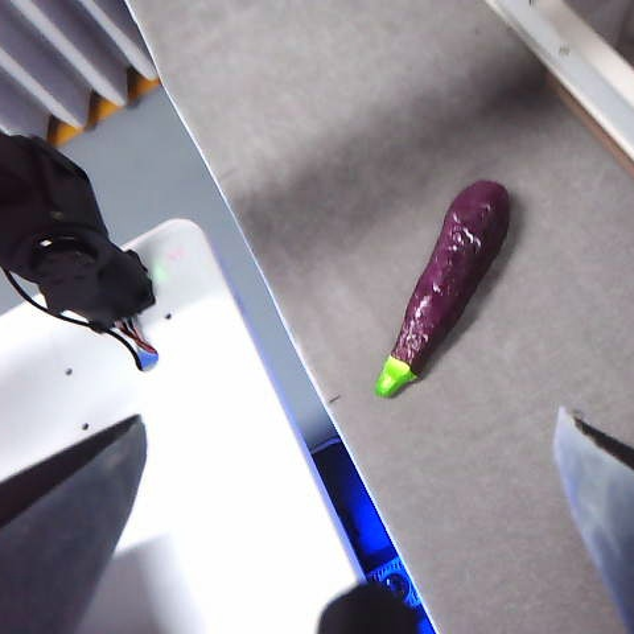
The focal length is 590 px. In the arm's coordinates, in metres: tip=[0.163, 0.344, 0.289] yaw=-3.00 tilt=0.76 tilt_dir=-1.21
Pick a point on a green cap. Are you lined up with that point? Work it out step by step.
Green cap: pixel (396, 375)
Spot straight below the gripper: (438, 507)
Gap right in the image ≈ -0.023 m
Gap up in the image ≈ 0.083 m
Image right, in the arm's axes = (cos(yaw), sin(yaw)) = (cos(-3.00), sin(-3.00)) = (-0.990, -0.141)
Image up, in the arm's axes = (-sin(yaw), cos(yaw)) = (0.141, -0.990)
Move = gap right × image right + gap up × image up = -0.023 × (-0.990, -0.141) + 0.083 × (0.141, -0.990) = (0.034, -0.079) m
New position = tip + move = (0.163, 0.344) + (0.034, -0.079) = (0.197, 0.265) m
Distance to move = √(0.034² + (-0.079)²) = 0.086 m
Lined up (within 0.02 m)? 0.086 ≥ 0.02, so no
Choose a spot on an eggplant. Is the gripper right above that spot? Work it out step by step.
Eggplant: pixel (476, 223)
Spot straight below the gripper: (438, 507)
Gap right in the image ≈ 0.035 m
Gap up in the image ≈ 0.180 m
Image right, in the arm's axes = (cos(yaw), sin(yaw)) = (cos(-3.00), sin(-3.00)) = (-0.990, -0.141)
Image up, in the arm's axes = (-sin(yaw), cos(yaw)) = (0.141, -0.990)
Move = gap right × image right + gap up × image up = 0.035 × (-0.990, -0.141) + 0.180 × (0.141, -0.990) = (-0.009, -0.183) m
New position = tip + move = (0.163, 0.344) + (-0.009, -0.183) = (0.154, 0.161) m
Distance to move = √((-0.009)² + (-0.183)²) = 0.183 m
Lined up (within 0.02 m)? 0.183 ≥ 0.02, so no
